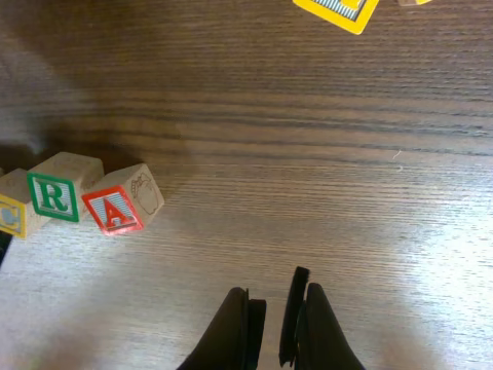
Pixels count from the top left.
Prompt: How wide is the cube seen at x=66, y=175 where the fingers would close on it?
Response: 3.3 cm

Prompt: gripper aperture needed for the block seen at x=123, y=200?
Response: 4.0 cm

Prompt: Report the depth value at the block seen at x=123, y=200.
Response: 18.9 cm

